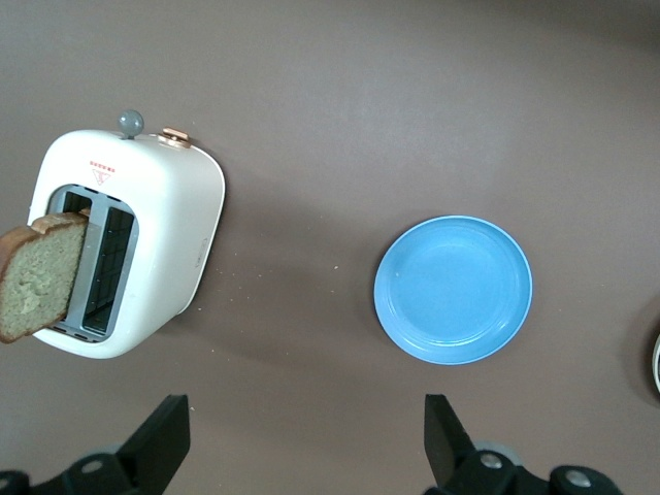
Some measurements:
(1) So how much further back is the surface at [300, 351] than the white toaster seen at [166, 237], then (centimetres)? Leave out the unit.
Solution: 18.3
(2) So how much further back is the surface at [465, 133] than the surface at [62, 283], then (centimetres)? Leave out the unit.
Solution: 12.0
(3) So how much further back is the surface at [391, 408] than the surface at [504, 127], then (centimetres)? Leave out the unit.
Solution: 8.8
(4) Depth of the blue plate seen at [454, 290] from the viewer (centimetres)? Leave out the unit.
Solution: 52.8
